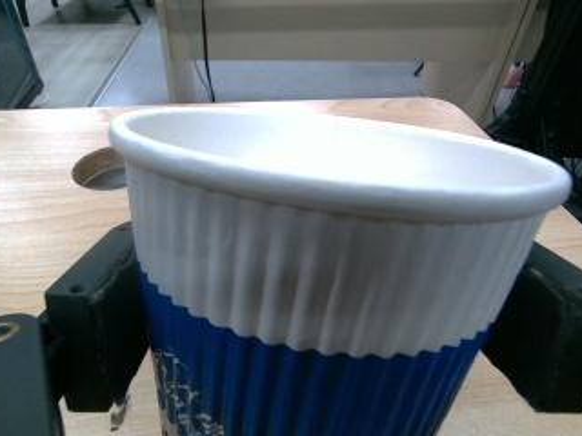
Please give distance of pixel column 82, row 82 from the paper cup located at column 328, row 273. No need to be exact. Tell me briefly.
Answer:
roughly 2267 millimeters
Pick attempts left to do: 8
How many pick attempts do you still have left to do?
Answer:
8 pick attempts
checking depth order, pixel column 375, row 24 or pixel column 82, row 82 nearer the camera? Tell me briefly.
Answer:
The nearer one is pixel column 375, row 24.
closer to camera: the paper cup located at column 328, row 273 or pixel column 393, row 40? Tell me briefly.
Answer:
The paper cup located at column 328, row 273 is closest.
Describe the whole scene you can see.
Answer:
A white and blue ribbed paper cup sits between two black gripper jaws, above a light wood tabletop with a round hole in it. Behind the table there is a grey floor, a beige panel and some dark cables.
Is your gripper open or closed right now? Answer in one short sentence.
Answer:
It is open around the cup, with its jaws apart on either side.
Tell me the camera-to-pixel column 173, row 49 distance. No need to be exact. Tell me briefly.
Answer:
That's 1269 millimeters.
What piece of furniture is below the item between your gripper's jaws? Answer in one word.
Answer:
Table
